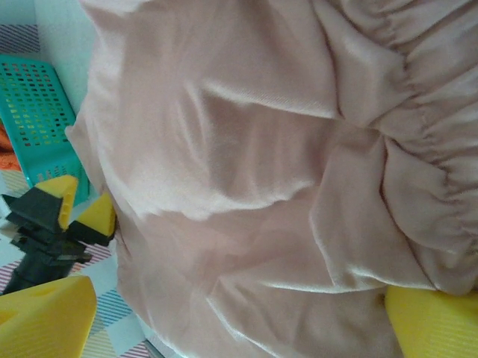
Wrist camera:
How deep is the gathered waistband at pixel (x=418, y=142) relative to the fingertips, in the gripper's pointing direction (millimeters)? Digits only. 13
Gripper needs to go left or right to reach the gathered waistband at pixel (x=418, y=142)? right
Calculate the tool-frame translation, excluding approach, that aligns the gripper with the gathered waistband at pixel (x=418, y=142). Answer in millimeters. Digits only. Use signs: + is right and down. (51, -45)
